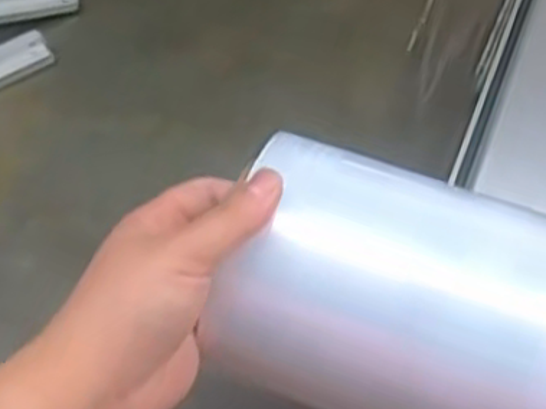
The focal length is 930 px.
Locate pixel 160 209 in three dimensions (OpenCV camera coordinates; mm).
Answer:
(-45, 2, 376)

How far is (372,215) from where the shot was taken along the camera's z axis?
0.39m

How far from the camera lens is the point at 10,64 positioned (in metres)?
0.66

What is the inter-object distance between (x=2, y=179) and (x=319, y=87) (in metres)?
0.22

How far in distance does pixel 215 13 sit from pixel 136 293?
0.41 metres

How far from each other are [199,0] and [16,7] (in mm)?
134

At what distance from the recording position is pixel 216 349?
1.272 ft

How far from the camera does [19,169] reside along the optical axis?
620mm

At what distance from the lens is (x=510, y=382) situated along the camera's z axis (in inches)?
14.26

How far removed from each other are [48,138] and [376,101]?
0.23 m

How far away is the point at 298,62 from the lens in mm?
669

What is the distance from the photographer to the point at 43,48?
2.193 feet

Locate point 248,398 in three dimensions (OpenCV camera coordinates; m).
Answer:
(-0.013, 0.105, 0.509)

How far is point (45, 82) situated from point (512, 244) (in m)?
0.40

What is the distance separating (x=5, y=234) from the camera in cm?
59.7

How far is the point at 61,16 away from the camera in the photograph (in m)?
0.69

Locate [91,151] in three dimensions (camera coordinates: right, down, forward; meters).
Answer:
(-0.122, -0.036, 0.631)
